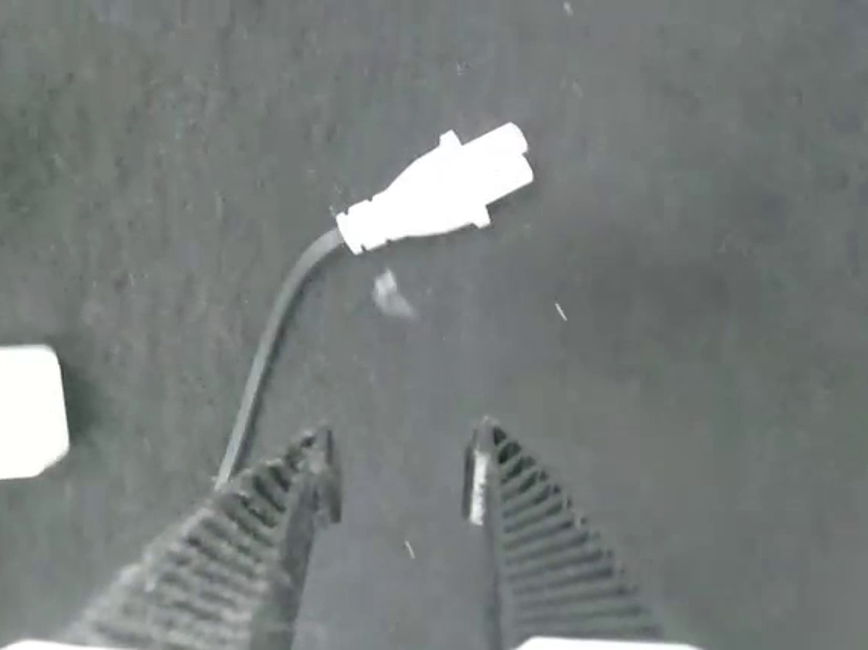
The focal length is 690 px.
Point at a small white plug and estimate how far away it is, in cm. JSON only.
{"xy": [446, 190], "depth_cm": 18.8}
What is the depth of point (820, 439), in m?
0.21
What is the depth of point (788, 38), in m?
0.19
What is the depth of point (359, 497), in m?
0.20
